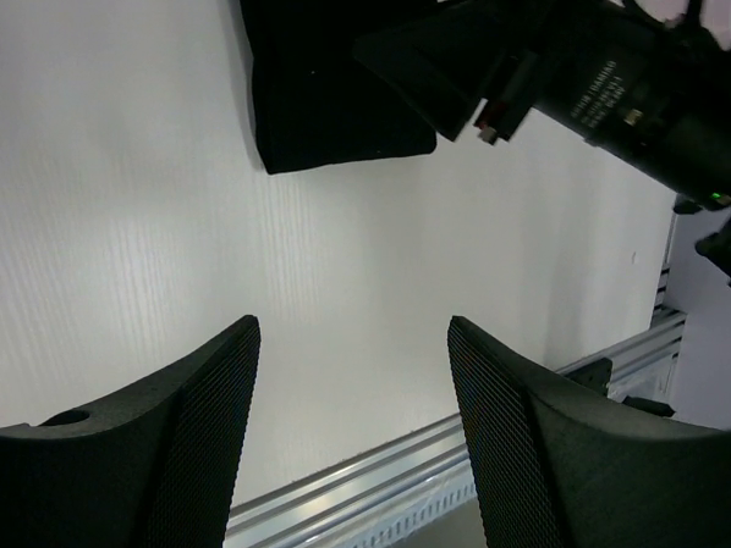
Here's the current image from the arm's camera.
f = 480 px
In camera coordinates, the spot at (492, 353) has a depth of 11.2 centimetres.
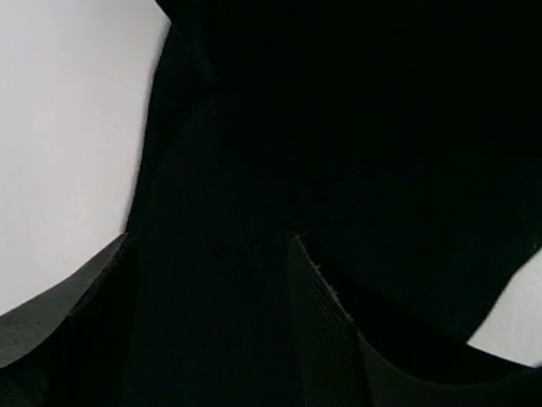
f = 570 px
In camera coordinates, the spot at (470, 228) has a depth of 22.3 centimetres.
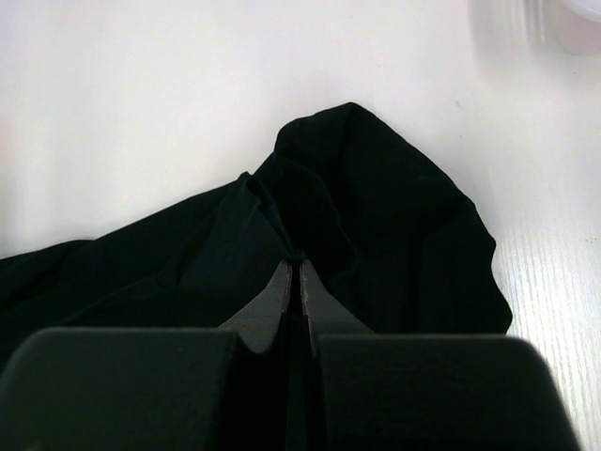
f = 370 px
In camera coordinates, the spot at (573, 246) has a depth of 27.0 centimetres.
